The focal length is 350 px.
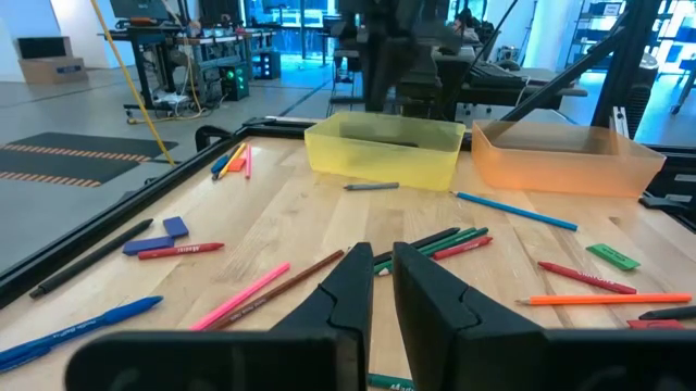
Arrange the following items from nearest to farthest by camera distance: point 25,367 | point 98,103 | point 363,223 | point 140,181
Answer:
point 25,367, point 363,223, point 140,181, point 98,103

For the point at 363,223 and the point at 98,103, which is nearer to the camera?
the point at 363,223

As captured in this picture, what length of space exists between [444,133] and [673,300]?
442 mm

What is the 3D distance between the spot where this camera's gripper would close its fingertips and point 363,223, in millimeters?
347

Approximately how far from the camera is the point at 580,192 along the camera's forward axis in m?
0.550

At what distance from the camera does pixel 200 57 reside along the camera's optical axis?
448.0 centimetres

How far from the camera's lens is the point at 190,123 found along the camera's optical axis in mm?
4005

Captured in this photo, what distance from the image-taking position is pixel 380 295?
1.098ft

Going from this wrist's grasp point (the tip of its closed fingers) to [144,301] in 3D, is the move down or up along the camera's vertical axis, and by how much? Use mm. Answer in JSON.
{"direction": "down", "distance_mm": 71}

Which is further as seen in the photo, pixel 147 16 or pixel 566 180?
pixel 147 16

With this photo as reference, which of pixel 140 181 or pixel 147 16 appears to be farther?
pixel 147 16

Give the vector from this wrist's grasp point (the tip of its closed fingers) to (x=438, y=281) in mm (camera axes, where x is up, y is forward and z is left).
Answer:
(1, -33, -9)

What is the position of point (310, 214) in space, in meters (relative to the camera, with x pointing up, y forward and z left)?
(-0.020, 0.474, 0.054)

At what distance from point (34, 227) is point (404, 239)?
8.052ft

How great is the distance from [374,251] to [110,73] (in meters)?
6.876

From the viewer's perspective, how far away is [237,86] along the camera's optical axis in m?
4.960

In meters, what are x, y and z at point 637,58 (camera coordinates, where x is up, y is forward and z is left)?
(0.247, 0.606, -0.499)

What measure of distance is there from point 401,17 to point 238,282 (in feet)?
1.128

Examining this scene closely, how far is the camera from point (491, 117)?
3.688 ft

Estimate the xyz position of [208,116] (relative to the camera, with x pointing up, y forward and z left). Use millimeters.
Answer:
(983, 4157, 1687)

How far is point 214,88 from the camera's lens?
4.771 metres

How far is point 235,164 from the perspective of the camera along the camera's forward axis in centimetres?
61.6

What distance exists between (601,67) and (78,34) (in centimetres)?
668.2

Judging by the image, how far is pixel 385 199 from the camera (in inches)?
20.47

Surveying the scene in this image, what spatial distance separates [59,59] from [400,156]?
6482mm

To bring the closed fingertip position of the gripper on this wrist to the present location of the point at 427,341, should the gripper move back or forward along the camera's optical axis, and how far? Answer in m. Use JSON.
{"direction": "back", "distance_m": 0.037}

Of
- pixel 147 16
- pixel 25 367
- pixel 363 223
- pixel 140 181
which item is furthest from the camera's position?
pixel 147 16
